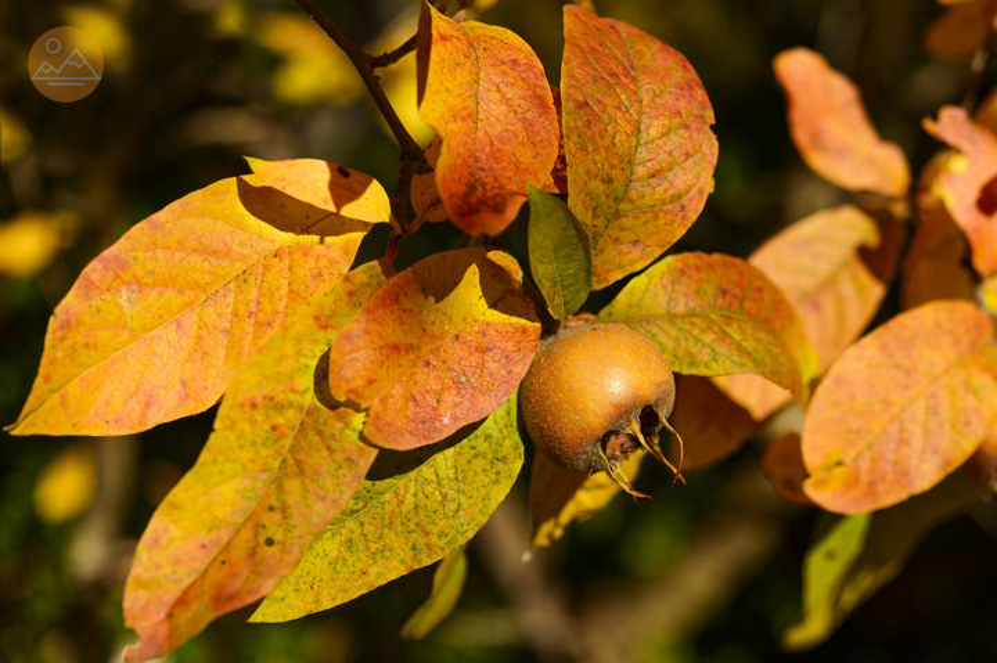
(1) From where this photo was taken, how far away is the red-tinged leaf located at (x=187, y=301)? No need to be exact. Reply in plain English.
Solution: Relative to the camera, the red-tinged leaf located at (x=187, y=301) sits at a depth of 23 cm.
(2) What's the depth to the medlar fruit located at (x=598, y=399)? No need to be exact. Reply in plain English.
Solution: The medlar fruit located at (x=598, y=399) is at a depth of 23 cm.
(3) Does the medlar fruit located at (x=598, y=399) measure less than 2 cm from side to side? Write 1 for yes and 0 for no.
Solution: 0
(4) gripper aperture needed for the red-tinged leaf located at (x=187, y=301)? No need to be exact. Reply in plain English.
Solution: Edge to edge, the red-tinged leaf located at (x=187, y=301) spans 4 cm.
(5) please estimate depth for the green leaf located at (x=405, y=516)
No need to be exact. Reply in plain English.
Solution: The green leaf located at (x=405, y=516) lies at roughly 23 cm from the camera.
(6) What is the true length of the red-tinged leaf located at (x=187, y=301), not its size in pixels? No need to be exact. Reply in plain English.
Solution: In real life, the red-tinged leaf located at (x=187, y=301) is about 9 cm long.
